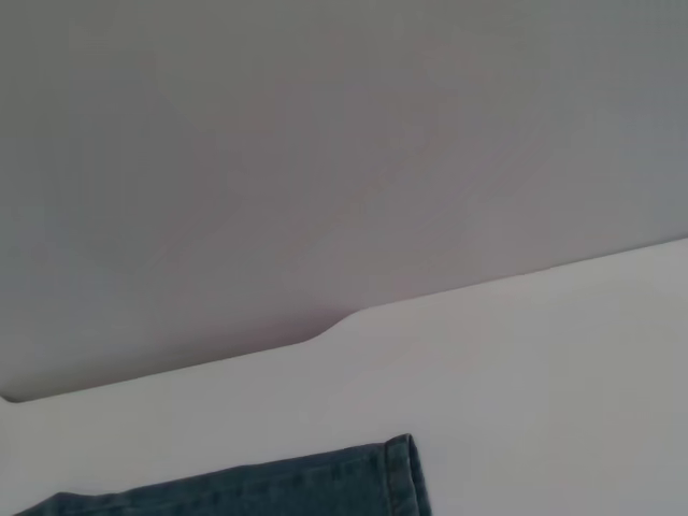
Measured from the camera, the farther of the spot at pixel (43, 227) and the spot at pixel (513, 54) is the spot at pixel (43, 227).
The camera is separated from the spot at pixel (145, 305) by 55.4 cm.
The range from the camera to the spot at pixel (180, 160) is 44.0 cm.
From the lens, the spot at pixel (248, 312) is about 56.1 cm away.
